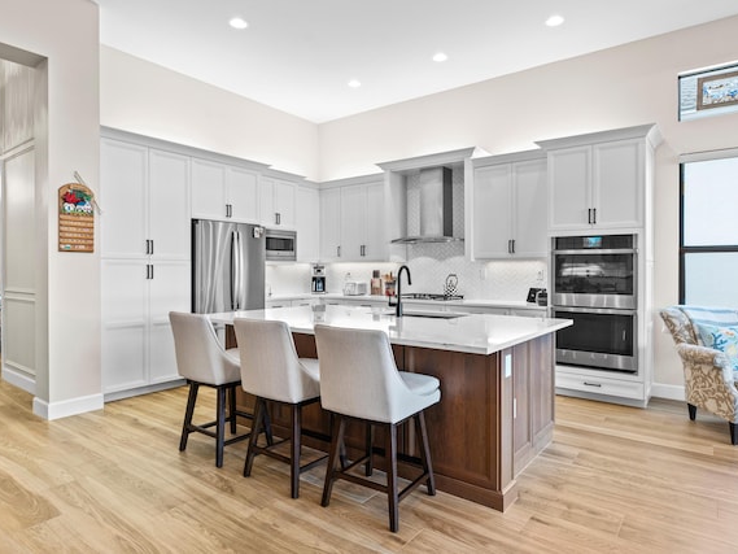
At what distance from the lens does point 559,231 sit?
15.7 ft

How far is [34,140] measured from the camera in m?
4.30

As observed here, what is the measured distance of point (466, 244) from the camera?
563 centimetres

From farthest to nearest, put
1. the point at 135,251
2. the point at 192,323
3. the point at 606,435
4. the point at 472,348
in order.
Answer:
the point at 135,251 > the point at 606,435 > the point at 192,323 > the point at 472,348

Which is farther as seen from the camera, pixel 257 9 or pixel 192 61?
pixel 192 61

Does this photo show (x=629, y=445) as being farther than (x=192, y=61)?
No

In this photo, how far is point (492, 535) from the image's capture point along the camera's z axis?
2.31 metres

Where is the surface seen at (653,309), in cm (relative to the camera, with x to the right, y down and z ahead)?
(283, 32, 481)

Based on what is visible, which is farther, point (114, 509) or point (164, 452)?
point (164, 452)

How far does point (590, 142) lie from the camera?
4582 millimetres

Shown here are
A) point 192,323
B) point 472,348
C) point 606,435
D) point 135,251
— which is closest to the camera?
point 472,348

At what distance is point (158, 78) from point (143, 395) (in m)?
3.51

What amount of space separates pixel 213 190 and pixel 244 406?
8.88ft

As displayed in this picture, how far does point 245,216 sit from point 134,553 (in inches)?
167

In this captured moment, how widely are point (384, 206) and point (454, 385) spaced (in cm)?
402

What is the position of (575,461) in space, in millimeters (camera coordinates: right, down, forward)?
(1364, 1219, 3189)

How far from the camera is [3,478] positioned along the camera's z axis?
9.48ft

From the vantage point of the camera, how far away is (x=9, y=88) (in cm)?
496

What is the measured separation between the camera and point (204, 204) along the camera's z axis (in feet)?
17.5

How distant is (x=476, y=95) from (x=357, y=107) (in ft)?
5.74

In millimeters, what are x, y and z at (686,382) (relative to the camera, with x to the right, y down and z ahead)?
(2635, 872, 4015)

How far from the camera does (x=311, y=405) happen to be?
11.1 feet

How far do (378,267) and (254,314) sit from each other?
3387 mm
